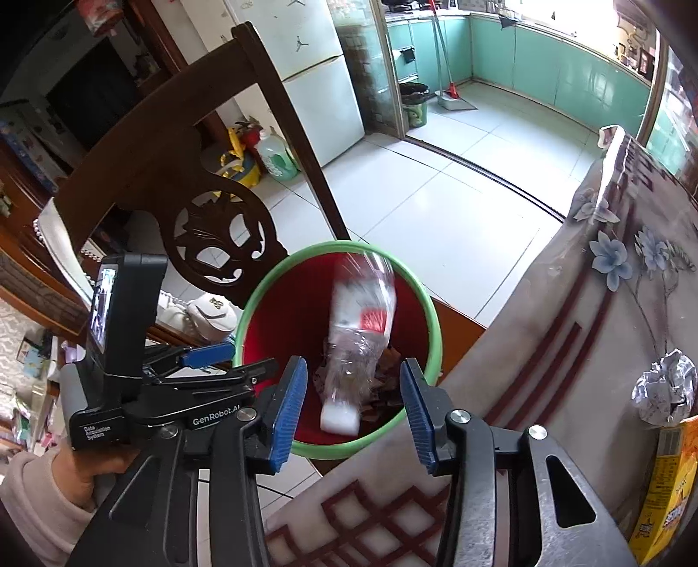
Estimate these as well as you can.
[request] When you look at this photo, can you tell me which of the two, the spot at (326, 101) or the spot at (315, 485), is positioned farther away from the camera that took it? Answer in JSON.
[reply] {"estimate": "spot at (326, 101)"}
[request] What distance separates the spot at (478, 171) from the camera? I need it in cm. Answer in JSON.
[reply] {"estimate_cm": 121.1}
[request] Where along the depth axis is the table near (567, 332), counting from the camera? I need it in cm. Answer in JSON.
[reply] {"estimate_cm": 15.3}
